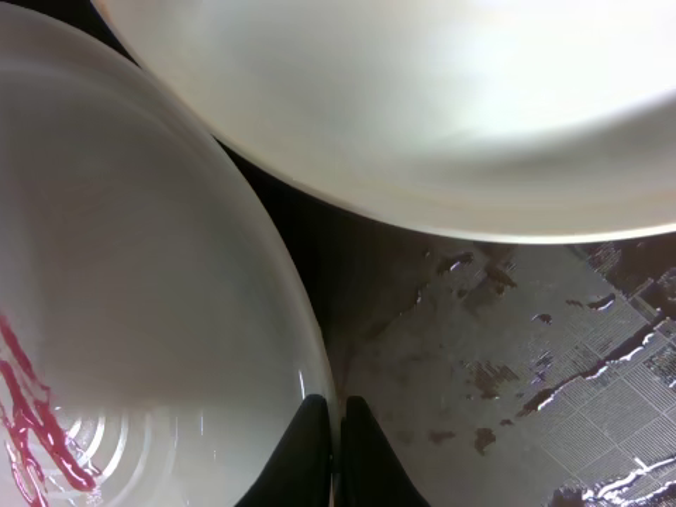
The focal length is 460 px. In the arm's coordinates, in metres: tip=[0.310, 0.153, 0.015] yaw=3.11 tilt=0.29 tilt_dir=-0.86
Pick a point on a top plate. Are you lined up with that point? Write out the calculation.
Top plate: pixel (496, 120)
Going straight down, the gripper lands at: (350, 372)
Gap right in the image ≈ 0.030 m
Gap up in the image ≈ 0.061 m
Image right, in the arm's axes = (cos(yaw), sin(yaw)) = (cos(3.11), sin(3.11)) = (-1.000, 0.032)
Image up, in the arm's axes = (-sin(yaw), cos(yaw)) = (-0.032, -1.000)
Move = gap right × image right + gap up × image up = 0.030 × (-1.000, 0.032) + 0.061 × (-0.032, -1.000) = (-0.032, -0.060) m
Goal = tip + move = (0.310, 0.153) + (-0.032, -0.060) = (0.278, 0.093) m
Distance to move = √((-0.032)² + (-0.060)²) = 0.068 m
Lined up (within 0.02 m)? 0.068 ≥ 0.02, so no
